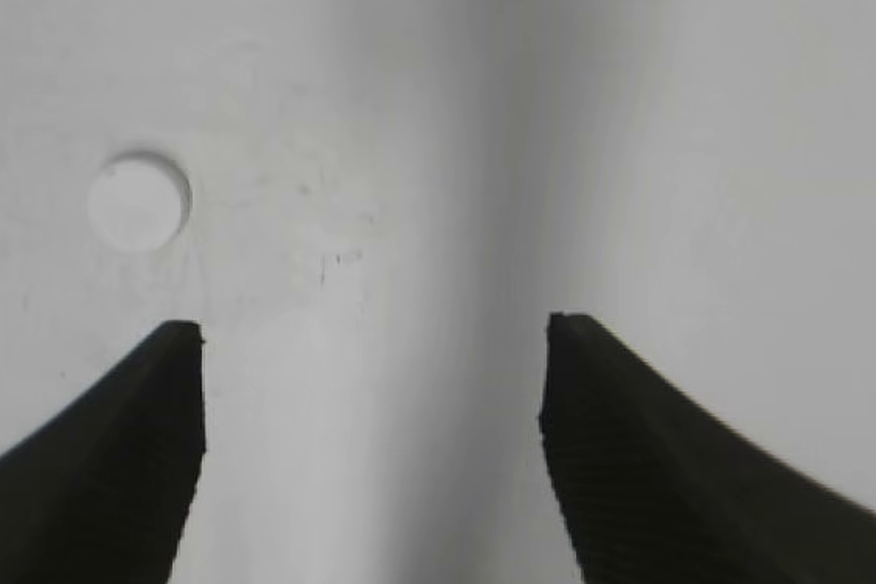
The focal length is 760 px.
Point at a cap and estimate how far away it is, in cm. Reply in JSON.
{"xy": [142, 199], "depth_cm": 31.6}
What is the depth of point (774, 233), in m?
0.304
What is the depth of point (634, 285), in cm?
31.1
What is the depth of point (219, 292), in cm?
32.2
